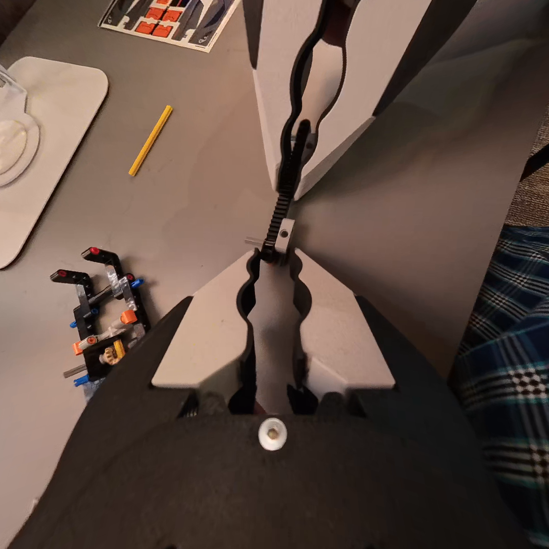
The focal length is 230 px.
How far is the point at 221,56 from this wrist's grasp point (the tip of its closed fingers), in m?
0.20

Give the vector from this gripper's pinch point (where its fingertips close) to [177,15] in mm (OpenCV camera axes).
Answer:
(-98, -245, 80)

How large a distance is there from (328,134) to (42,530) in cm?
15.8

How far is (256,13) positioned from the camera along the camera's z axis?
3.92 inches

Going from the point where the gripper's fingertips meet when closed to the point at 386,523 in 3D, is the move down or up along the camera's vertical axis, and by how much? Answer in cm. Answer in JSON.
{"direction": "down", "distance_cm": 5.7}

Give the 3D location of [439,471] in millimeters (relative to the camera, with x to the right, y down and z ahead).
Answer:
(31, 38, 44)

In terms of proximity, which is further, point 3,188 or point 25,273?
point 3,188

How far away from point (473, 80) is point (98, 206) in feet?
1.00

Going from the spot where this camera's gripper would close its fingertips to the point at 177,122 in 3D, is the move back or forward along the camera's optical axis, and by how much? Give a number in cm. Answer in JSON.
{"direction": "forward", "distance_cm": 5.5}

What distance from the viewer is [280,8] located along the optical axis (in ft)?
0.32

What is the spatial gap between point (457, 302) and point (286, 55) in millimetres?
157

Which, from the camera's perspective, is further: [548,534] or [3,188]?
[3,188]

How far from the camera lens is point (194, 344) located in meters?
0.07

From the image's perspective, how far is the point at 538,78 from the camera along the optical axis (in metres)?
0.15

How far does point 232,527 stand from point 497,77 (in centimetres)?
25.8

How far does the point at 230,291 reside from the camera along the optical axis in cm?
9.6

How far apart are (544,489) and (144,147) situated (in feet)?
0.96

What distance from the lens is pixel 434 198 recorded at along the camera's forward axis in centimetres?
14.7

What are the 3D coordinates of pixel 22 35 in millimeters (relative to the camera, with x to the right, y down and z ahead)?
(-314, -298, 287)

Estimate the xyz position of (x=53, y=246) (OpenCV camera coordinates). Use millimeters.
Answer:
(-202, -26, 211)

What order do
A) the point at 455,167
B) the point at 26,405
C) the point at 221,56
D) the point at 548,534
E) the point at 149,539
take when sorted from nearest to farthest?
the point at 149,539 < the point at 548,534 < the point at 455,167 < the point at 26,405 < the point at 221,56

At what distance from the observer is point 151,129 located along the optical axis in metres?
0.21

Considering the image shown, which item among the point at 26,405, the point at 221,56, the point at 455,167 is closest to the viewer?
the point at 455,167

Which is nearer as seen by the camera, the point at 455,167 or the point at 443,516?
the point at 443,516

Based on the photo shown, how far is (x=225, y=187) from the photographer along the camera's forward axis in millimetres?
183

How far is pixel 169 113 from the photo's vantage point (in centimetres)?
20.8

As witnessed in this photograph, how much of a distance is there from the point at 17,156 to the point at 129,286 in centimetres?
20.3
